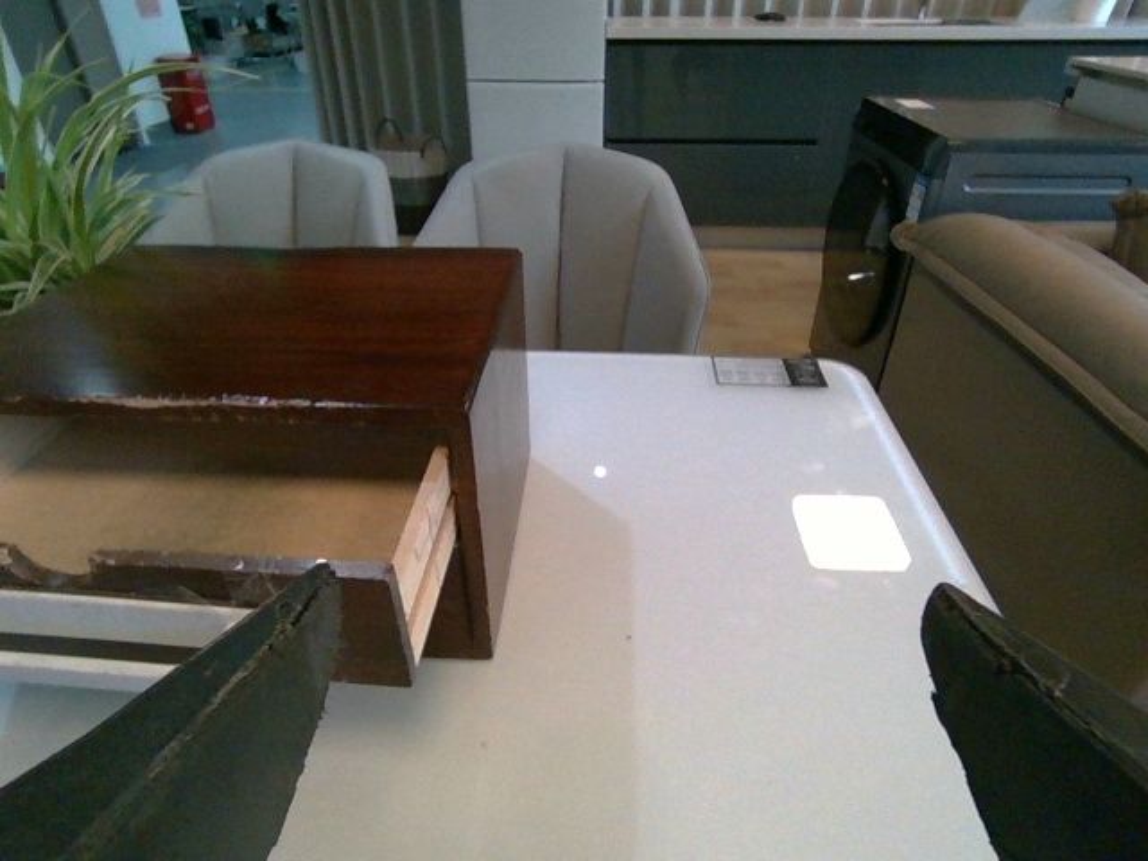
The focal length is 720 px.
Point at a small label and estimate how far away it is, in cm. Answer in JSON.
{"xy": [730, 372], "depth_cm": 87.8}
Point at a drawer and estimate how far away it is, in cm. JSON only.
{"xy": [149, 530], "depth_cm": 42.3}
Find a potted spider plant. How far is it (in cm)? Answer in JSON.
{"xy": [69, 210], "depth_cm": 67.7}
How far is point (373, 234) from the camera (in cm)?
111.3
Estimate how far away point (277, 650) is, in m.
0.081
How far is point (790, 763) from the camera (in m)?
0.454
